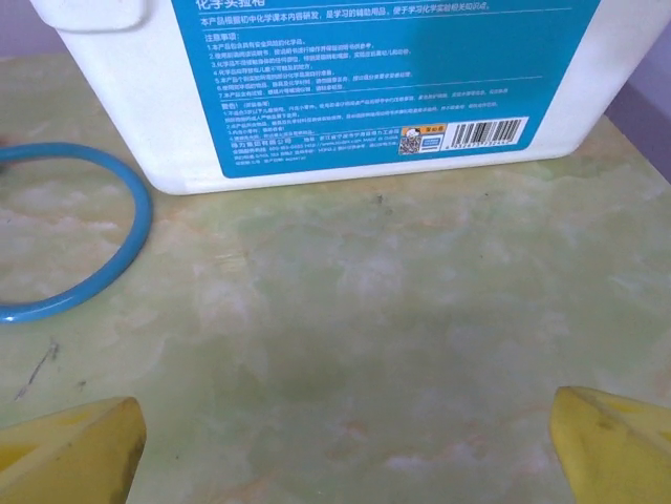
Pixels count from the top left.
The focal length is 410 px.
Input: What is the depth value of the white box at (346,95)?
A. 13 cm
B. 20 cm
Output: B
Input: Which of the two, the spot at pixel (216,293) or the spot at pixel (123,180), is further from the camera?
A. the spot at pixel (216,293)
B. the spot at pixel (123,180)
Output: B
Input: What distance is there between the spot at pixel (192,162) and the blue tube at (73,232)?
A. 8 cm
B. 4 cm
Output: A
Input: How far back from the lens is the blue tube at (73,232)?
A. 36 cm
B. 23 cm
Output: B
